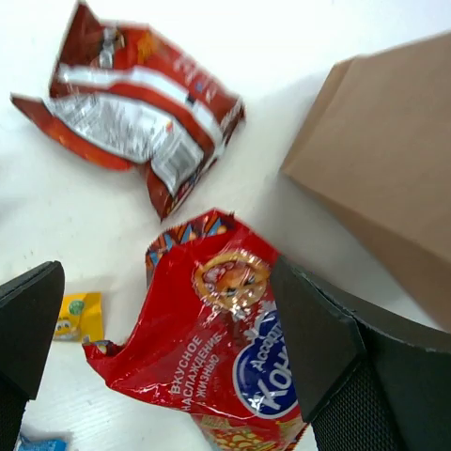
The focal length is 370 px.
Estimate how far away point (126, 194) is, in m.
0.394
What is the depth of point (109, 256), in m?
0.383
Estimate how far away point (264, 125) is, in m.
0.412
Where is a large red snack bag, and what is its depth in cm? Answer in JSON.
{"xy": [217, 357], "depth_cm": 29.5}
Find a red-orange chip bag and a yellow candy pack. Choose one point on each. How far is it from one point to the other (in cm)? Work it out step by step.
Red-orange chip bag: at (133, 113), depth ≈ 34.1 cm
Yellow candy pack: at (71, 317), depth ≈ 35.2 cm
Gap in the image plane ≈ 20.3 cm
Depth gap = 35.2 − 34.1 = 1.1 cm
Straight-line distance = √(gap in the image plane² + depth gap²) = √(20.3² + 1.1²) = 20.3 cm
